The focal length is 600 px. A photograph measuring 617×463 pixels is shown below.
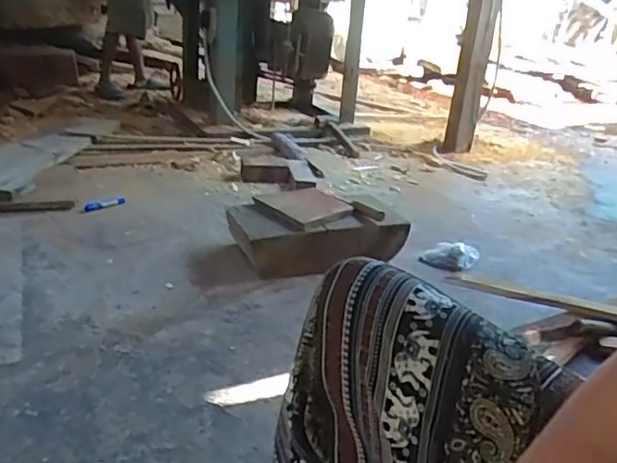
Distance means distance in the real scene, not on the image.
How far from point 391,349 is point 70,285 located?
116.9 cm

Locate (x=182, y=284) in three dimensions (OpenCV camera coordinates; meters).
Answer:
(-0.313, 0.133, 1.485)

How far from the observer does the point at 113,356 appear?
118.4 cm

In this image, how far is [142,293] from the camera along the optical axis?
1433 millimetres

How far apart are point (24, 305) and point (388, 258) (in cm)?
93.6

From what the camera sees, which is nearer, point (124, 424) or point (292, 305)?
point (124, 424)

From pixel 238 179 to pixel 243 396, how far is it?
127.9cm

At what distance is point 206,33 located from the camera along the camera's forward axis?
2764 millimetres

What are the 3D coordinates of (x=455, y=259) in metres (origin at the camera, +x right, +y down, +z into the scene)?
(0.412, 0.079, 1.671)

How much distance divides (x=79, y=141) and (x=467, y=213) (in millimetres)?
1567

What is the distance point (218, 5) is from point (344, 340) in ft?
7.761

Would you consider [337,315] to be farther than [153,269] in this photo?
No

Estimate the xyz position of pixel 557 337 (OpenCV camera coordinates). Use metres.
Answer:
(0.540, 0.230, 1.294)

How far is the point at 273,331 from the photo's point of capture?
1.310 meters

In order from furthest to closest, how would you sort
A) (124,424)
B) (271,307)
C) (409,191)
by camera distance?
(409,191), (271,307), (124,424)

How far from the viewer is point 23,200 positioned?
1.833 meters

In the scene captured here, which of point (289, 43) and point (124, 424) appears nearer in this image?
point (124, 424)

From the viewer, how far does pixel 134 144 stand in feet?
8.240

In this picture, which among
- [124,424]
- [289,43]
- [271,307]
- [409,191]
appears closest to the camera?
[124,424]

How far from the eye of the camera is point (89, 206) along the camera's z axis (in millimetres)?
1856

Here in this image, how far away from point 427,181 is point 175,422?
1.730 meters

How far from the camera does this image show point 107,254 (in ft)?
5.282

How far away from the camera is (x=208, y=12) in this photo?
268.0 centimetres
